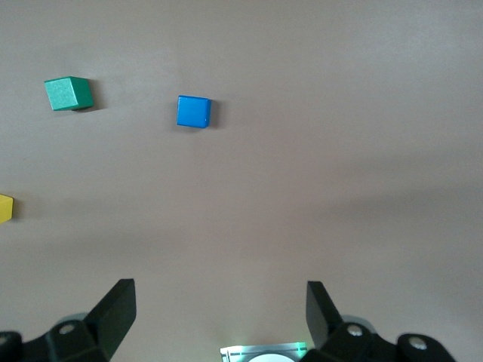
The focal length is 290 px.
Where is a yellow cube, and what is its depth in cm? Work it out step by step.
Location: (5, 201)
Edge pixels: (6, 196), (6, 220)
Apparent size = 220 − 196 = 24 px
True size ≈ 5.0 cm
Depth = focal length × true size ÷ apparent size = 290 × 5.0 ÷ 24 = 60.4 cm
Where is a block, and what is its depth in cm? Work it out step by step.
Location: (68, 92)
Edge pixels: (66, 77), (72, 109)
Apparent size = √((72 − 66)² + (109 − 77)²) = 33 px
True size ≈ 5.2 cm
Depth = focal length × true size ÷ apparent size = 290 × 5.2 ÷ 33 = 45.7 cm
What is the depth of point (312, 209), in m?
0.571
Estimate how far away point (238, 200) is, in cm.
57.3
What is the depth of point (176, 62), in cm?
51.5
